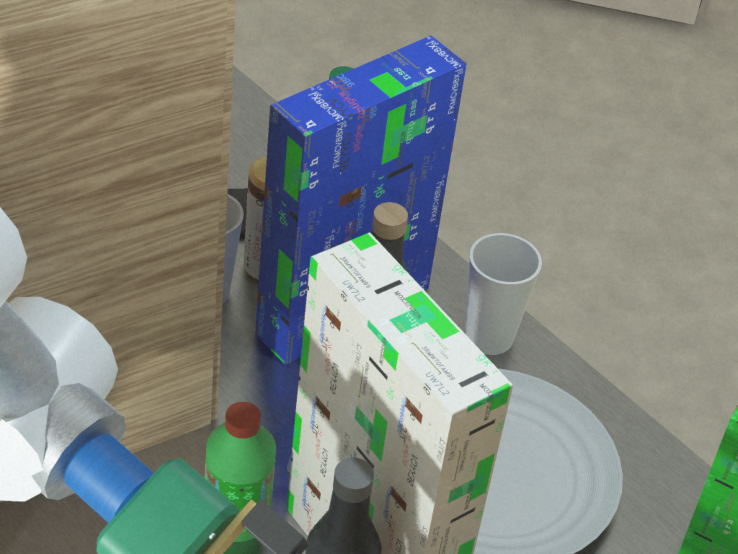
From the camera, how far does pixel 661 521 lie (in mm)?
1535

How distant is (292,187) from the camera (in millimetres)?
1474

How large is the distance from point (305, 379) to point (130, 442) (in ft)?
0.778

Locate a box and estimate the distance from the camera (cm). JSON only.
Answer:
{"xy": [353, 171], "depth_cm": 150.0}

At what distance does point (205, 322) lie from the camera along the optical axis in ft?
4.797

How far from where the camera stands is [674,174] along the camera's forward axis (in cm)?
304.4

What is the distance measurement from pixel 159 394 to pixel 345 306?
0.999 feet

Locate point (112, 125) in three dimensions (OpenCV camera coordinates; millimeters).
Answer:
(-193, -114, 1247)

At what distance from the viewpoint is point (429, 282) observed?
5.622 ft

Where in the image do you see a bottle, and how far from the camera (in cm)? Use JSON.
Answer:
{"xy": [241, 459], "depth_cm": 140.4}

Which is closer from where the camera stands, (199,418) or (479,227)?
(199,418)

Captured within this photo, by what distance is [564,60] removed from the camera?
3.257 metres

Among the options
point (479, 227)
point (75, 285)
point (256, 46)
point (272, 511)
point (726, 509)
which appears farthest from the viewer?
point (256, 46)

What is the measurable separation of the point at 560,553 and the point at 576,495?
8.0 centimetres

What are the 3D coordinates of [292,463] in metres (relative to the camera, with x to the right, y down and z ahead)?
(-0.068, 0.164, 1.456)

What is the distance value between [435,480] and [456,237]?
165.0 cm

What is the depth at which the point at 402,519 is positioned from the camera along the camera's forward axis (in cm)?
130.9

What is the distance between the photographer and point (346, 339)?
4.192 feet

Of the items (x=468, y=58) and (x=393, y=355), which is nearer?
(x=393, y=355)
